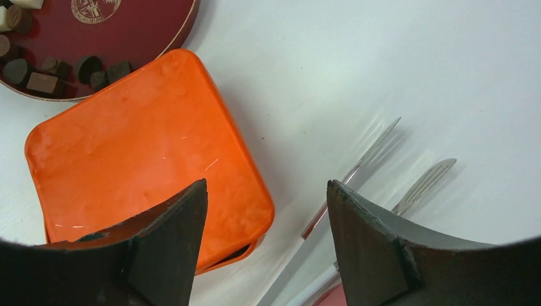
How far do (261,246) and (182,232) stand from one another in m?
0.18

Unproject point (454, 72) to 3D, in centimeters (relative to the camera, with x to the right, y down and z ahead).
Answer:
(19.8, -8.7, 29.2)

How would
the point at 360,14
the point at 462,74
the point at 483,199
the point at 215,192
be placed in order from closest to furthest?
the point at 215,192 < the point at 483,199 < the point at 462,74 < the point at 360,14

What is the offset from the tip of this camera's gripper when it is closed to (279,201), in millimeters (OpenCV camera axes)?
(12, 32, 136)

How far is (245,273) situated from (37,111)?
321 millimetres

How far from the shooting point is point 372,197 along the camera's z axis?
0.905ft

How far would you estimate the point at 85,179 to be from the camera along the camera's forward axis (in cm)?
24.5

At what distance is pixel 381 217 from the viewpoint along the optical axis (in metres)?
0.09

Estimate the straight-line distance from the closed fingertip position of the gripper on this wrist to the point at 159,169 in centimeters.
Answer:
13.1

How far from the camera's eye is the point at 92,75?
0.32 m

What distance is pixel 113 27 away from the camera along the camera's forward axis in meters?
0.35

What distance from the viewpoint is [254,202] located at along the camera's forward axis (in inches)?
8.67

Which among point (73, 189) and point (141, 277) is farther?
point (73, 189)

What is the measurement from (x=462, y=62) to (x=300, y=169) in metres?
0.21

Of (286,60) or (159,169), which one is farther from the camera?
(286,60)

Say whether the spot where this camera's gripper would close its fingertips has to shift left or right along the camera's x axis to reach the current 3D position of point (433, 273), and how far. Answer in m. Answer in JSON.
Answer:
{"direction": "right", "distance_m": 0.034}

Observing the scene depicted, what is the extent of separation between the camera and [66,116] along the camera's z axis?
25.6cm

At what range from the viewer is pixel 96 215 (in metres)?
0.24

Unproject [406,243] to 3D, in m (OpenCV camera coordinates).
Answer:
(0.033, 0.022, 0.066)

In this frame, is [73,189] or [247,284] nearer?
[73,189]

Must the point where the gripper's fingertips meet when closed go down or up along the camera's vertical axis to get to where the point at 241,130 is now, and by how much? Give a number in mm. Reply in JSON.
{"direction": "up", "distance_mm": 43}

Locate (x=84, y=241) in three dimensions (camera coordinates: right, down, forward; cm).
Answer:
(-4.8, 2.2, 7.0)

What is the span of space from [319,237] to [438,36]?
0.836 ft

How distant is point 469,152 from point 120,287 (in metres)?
0.32

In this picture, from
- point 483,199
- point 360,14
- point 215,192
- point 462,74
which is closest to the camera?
point 215,192

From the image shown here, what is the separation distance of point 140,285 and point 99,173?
211mm

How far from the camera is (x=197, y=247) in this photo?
127mm
